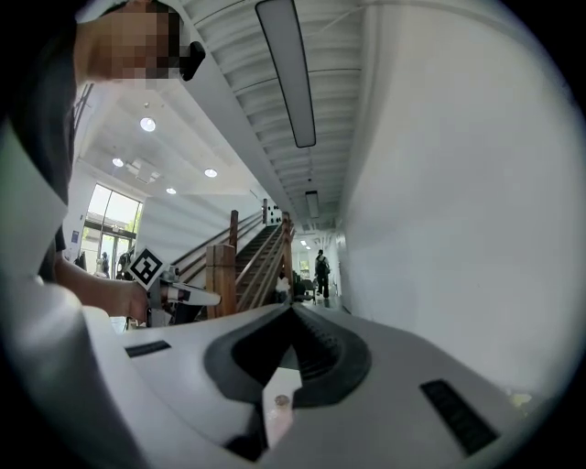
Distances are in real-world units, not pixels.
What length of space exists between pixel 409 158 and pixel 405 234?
454mm

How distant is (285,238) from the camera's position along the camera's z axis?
2.949 m

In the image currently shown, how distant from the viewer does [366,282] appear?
1604 mm

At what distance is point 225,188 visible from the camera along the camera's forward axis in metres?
5.922

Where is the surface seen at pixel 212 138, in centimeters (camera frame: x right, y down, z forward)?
(-302.8, -355.6, 404.1)

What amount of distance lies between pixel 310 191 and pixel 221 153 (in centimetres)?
492.2

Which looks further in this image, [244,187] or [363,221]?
[244,187]

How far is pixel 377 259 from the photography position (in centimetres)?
124.0

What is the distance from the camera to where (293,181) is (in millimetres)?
2401

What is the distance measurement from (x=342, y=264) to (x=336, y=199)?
1.608 meters

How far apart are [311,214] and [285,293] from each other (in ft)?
5.986

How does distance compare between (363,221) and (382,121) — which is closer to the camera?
(382,121)

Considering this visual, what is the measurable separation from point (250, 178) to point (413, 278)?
6.649 m

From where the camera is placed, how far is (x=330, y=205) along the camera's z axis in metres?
3.469

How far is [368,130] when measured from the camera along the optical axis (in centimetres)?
97.6

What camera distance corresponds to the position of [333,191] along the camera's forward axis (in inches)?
112.19

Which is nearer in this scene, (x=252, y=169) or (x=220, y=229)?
(x=252, y=169)

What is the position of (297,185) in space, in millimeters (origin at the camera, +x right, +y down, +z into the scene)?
(45, -938, 2527)

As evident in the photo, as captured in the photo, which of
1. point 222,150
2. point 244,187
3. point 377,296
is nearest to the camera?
point 377,296

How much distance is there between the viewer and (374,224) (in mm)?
1271

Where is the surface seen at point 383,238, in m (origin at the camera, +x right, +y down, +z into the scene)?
(0.778, 0.034, 1.091)

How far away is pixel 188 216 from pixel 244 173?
14.497 ft

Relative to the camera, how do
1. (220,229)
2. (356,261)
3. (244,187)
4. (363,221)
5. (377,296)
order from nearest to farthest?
(377,296), (363,221), (356,261), (220,229), (244,187)
